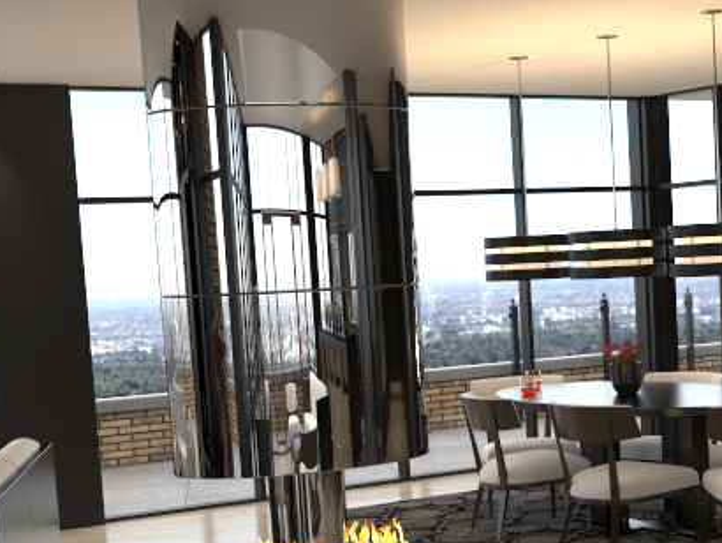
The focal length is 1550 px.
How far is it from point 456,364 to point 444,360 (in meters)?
0.10

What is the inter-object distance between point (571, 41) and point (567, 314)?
3403 mm

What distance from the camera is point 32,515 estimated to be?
7.00 metres

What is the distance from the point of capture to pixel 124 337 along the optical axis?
33.6 feet

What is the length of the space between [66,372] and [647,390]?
3654mm

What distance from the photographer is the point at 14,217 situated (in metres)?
9.84

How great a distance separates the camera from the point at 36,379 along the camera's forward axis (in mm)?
9868

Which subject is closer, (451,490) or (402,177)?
(402,177)

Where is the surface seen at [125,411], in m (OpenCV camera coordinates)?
(-1.50, 0.91, 10.23)

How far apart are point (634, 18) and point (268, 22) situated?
3403 mm

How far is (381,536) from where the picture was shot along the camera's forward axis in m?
5.43

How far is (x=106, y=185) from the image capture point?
10.2 m

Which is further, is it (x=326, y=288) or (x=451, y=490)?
(x=451, y=490)

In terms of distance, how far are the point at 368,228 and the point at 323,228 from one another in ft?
0.55

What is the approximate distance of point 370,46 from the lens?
5.24 m

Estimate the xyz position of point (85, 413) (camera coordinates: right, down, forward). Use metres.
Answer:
(-1.71, 0.90, 10.00)

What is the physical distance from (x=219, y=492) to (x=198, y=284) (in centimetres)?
559

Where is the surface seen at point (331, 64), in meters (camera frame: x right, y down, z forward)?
(-0.09, -0.66, 5.15)

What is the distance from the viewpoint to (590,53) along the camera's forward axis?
9350mm

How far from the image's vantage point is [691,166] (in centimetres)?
1169
